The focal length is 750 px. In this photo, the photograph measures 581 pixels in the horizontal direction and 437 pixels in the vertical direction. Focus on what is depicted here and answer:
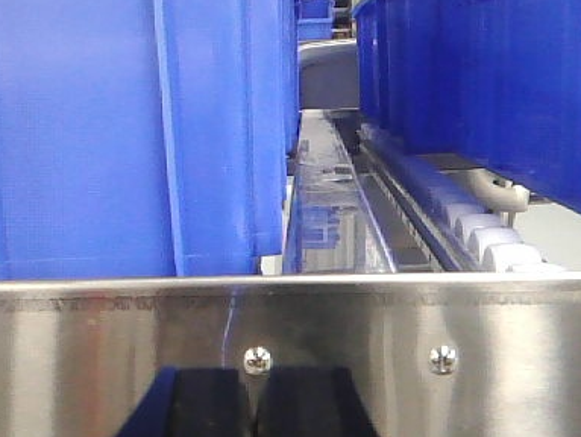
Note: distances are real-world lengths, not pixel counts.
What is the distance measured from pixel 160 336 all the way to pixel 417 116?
0.53m

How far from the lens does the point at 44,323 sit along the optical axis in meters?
0.24

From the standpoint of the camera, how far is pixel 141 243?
0.874ft

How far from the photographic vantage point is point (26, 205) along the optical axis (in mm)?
262

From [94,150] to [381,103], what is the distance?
626 mm

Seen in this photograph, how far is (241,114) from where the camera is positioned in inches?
10.13

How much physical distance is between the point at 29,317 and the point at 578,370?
17.7 cm

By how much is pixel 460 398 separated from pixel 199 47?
0.470 ft

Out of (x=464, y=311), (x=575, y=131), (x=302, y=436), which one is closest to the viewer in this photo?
(x=302, y=436)

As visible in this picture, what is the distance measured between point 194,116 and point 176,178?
0.074ft

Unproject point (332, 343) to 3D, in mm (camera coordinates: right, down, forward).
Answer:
(13, 40, 241)

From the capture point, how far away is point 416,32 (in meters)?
0.72

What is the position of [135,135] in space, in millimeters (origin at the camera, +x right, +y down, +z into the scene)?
(-54, -29, 258)

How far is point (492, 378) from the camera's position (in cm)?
24.6

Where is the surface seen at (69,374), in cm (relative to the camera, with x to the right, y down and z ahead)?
(-7.4, 5.2, 24.6)

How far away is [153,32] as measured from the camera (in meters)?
0.25

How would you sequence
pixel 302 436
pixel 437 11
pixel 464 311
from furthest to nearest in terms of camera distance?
1. pixel 437 11
2. pixel 464 311
3. pixel 302 436

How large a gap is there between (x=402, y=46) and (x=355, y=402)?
67.1 centimetres

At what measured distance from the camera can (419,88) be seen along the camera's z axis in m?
0.73

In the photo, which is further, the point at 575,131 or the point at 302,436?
the point at 575,131

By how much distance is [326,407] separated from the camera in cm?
9.8

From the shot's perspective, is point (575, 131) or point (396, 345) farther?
point (575, 131)
